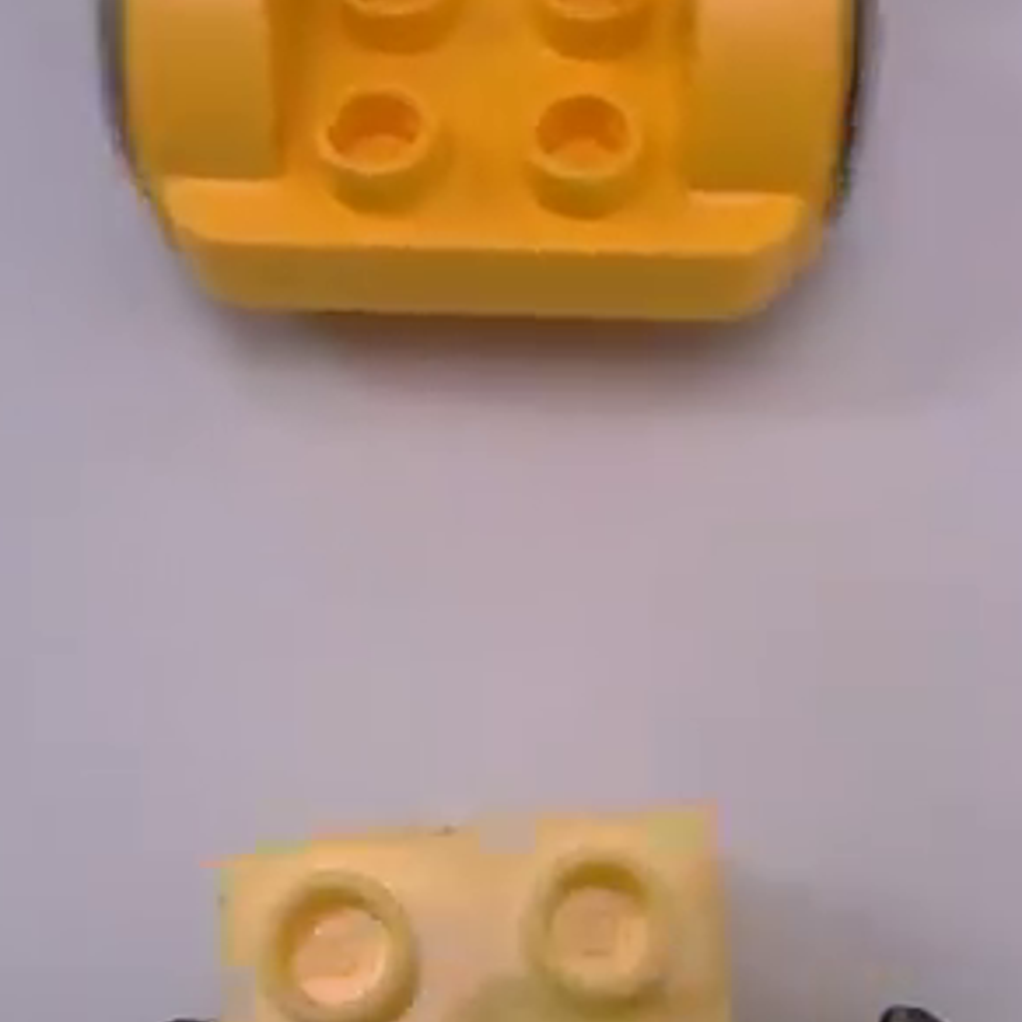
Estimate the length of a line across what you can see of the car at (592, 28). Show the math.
True span ≈ 5.8 cm
Edge pixels: (103, 28), (862, 28)
Apparent span = 862 − 103 = 759 px
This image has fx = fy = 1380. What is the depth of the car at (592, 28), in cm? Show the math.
Depth = focal length × true span / apparent span = 1380 × 5.8 / 759 = 10.5 cm
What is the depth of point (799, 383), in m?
0.123
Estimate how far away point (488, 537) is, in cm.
11.8
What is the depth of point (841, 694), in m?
0.112
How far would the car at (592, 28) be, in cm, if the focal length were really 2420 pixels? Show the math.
Depth = focal length × true span / apparent span = 2420 × 5.8 / 759 = 18.5 cm
